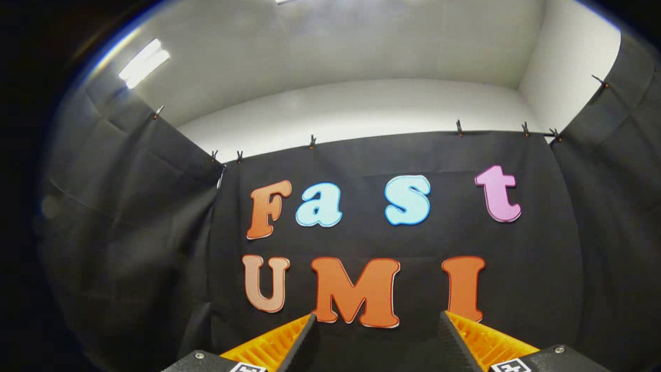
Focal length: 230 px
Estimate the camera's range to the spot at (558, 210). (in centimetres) about 58.6 cm
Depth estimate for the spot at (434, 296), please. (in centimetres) about 63.8 cm
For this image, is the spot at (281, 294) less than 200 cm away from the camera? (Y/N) Y
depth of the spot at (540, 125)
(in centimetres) about 154.7 cm
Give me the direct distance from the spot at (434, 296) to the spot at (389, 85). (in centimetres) about 236.1 cm
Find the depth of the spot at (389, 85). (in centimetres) about 224.8 cm
